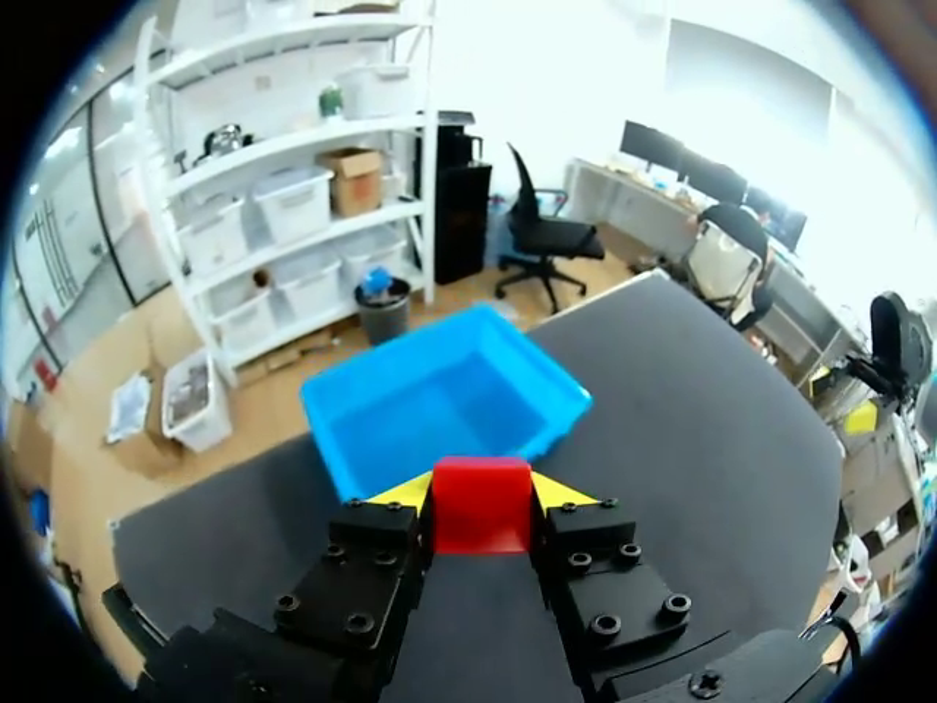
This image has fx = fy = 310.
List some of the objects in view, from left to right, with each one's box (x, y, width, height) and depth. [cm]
1. white storage shelf: [165, 114, 258, 84]; 79.0 cm
2. white storage shelf: [189, 201, 234, 93]; 117.2 cm
3. white plastic bin: [208, 278, 69, 72]; 99.3 cm
4. white plastic bin: [255, 167, 79, 75]; 83.5 cm
5. white plastic bin: [272, 245, 72, 74]; 112.7 cm
6. blue plastic tray: [300, 305, 291, 196]; 36.6 cm
7. cardboard box: [318, 148, 64, 69]; 98.9 cm
8. white plastic bin: [337, 226, 70, 60]; 135.0 cm
9. gray trash can: [354, 278, 57, 68]; 123.1 cm
10. black office chair: [495, 145, 110, 168]; 133.7 cm
11. black computer monitor: [621, 122, 64, 49]; 199.3 cm

